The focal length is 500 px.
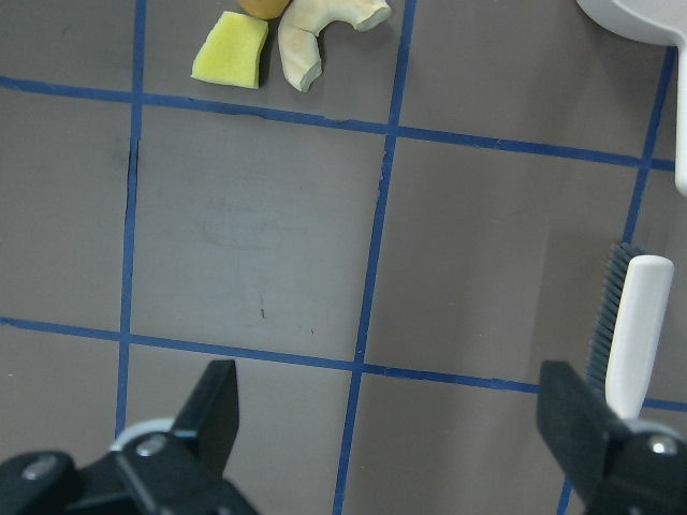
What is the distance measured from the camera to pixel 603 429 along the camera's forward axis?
10.7cm

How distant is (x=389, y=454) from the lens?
497 millimetres

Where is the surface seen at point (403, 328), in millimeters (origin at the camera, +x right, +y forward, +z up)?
(53, 484, -71)

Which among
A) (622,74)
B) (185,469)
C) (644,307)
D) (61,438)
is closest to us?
(185,469)

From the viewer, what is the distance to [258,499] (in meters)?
0.504

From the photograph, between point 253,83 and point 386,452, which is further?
point 386,452

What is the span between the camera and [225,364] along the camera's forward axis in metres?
0.136

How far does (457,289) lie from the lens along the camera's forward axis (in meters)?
0.478

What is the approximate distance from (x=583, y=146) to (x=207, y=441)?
0.454 m

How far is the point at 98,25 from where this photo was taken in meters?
0.451

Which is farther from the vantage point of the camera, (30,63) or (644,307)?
(30,63)

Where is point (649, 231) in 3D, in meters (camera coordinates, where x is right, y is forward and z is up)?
(0.286, 0.469, 0.024)

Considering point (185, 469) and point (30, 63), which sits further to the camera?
point (30, 63)

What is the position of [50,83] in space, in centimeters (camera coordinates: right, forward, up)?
(-27.6, 45.9, 16.1)

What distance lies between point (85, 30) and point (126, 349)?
0.302 meters

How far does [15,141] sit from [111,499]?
489mm

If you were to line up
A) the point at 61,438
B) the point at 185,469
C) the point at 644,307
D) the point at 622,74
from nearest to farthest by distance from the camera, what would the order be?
the point at 185,469, the point at 644,307, the point at 622,74, the point at 61,438

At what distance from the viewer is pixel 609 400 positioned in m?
0.446

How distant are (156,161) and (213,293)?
136 millimetres

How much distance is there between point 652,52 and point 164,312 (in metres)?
0.518

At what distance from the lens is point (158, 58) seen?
1.491 ft

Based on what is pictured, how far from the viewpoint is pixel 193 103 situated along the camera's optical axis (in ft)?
1.509

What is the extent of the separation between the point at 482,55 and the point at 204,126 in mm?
264
